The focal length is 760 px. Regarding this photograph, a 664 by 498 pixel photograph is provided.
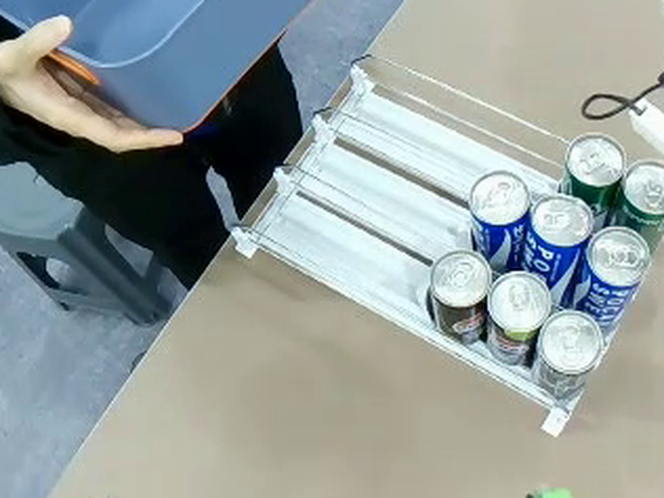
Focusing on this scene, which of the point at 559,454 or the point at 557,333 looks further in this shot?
the point at 559,454

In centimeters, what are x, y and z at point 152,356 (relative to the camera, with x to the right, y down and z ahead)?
(-18.6, 11.1, 76.5)

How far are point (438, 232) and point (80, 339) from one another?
1.268 m

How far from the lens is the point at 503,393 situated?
2.256 feet

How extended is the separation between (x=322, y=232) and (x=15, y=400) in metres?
1.290

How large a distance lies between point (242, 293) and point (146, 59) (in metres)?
0.355

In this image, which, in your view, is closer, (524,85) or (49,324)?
(524,85)

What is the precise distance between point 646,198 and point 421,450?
0.304m

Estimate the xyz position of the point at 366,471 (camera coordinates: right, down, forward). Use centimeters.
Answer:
(3.3, 20.7, 68.3)

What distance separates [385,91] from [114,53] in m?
0.344

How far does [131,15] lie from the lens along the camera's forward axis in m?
0.602

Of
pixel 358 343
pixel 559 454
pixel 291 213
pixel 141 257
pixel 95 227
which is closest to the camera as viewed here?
pixel 559 454

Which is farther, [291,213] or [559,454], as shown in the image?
[291,213]

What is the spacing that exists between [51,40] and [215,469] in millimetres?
432

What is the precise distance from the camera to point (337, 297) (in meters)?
0.754

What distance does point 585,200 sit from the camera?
629 millimetres

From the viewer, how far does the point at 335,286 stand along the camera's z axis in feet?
2.474

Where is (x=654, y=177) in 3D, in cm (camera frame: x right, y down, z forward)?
(27.0, -6.1, 59.4)

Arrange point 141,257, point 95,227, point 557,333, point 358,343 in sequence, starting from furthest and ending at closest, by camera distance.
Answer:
point 141,257 → point 95,227 → point 358,343 → point 557,333

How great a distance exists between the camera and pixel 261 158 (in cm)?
111.5

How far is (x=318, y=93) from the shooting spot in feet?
6.384

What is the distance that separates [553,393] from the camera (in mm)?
652

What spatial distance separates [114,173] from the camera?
0.862m
